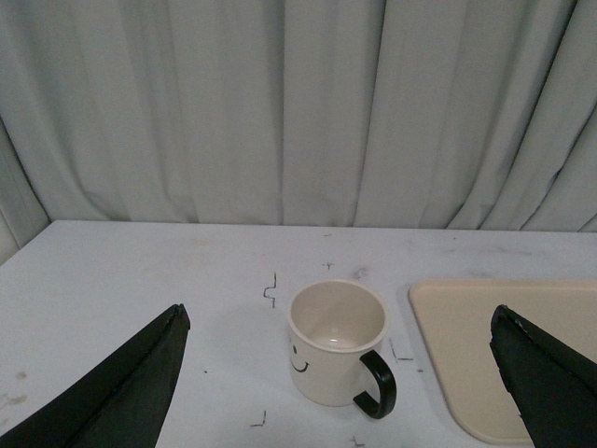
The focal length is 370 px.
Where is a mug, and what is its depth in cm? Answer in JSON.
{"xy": [337, 317], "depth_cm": 40.1}
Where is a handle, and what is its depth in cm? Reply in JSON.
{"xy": [376, 410], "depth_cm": 32.6}
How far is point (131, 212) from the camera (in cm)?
61.6
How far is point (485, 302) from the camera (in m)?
0.475
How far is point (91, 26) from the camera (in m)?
0.438
